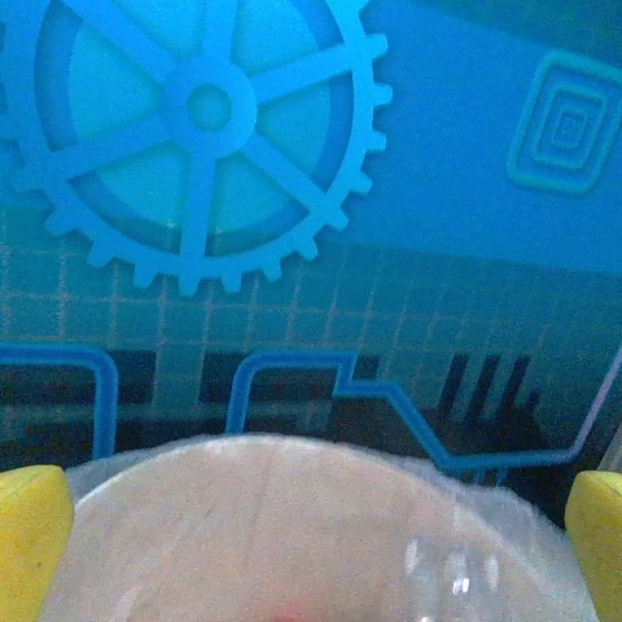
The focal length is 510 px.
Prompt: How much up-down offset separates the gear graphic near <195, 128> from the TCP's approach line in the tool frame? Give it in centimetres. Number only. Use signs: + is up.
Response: 2.4

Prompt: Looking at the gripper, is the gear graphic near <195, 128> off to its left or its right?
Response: left

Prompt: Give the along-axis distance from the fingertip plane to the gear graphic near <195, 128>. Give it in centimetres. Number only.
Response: 31.8

